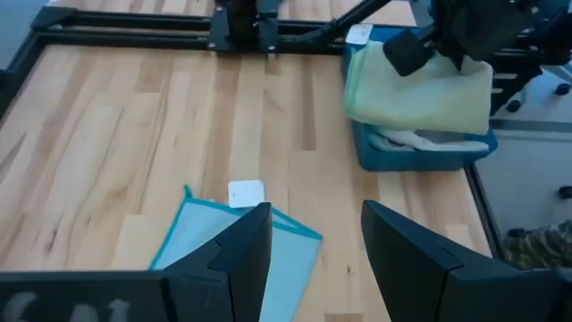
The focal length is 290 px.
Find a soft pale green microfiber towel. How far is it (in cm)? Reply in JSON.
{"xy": [435, 99], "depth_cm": 37.6}
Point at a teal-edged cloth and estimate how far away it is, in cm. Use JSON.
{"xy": [203, 218], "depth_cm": 38.7}
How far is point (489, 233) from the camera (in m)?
0.399
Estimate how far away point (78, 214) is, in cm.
38.2
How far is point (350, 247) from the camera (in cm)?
38.1
